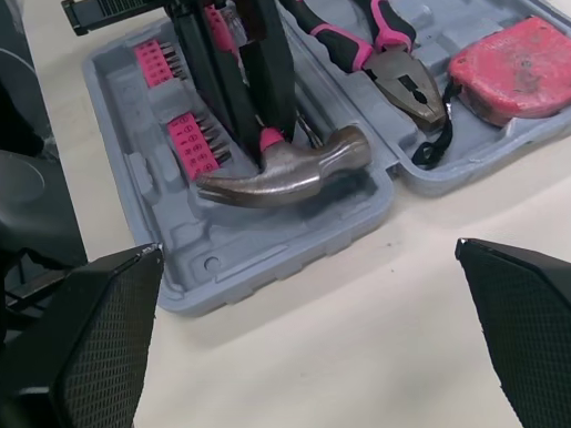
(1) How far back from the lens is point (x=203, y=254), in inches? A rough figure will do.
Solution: 8 inches
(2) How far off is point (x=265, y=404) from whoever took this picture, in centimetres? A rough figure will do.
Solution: 18 centimetres
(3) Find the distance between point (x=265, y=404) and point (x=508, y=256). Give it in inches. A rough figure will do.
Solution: 5 inches
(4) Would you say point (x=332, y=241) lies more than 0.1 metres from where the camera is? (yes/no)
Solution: Yes
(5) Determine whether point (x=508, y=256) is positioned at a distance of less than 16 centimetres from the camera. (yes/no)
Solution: Yes
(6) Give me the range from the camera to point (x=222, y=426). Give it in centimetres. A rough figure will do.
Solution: 18 centimetres
